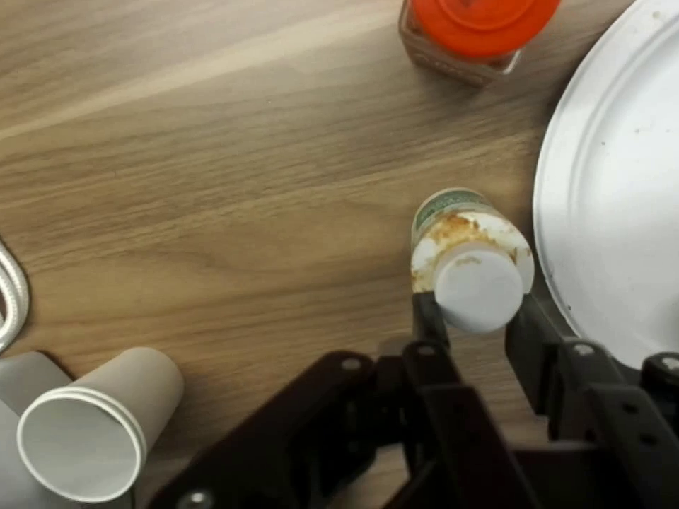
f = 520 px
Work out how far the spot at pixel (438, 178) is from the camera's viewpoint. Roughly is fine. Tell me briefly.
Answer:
About 26 cm.
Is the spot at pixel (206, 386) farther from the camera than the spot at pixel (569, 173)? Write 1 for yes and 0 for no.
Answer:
1
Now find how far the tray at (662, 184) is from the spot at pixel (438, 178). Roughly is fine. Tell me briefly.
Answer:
About 11 cm apart.
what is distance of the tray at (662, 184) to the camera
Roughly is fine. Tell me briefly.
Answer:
I'd estimate 24 cm.
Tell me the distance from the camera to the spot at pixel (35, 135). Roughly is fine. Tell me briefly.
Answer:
About 29 cm from the camera.
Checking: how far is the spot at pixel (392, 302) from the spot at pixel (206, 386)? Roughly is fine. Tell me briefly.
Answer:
It comes to 12 cm.
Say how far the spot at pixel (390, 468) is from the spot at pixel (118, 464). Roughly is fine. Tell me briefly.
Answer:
Roughly 15 cm.
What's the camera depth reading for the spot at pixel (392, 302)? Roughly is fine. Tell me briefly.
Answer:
That's 28 cm.
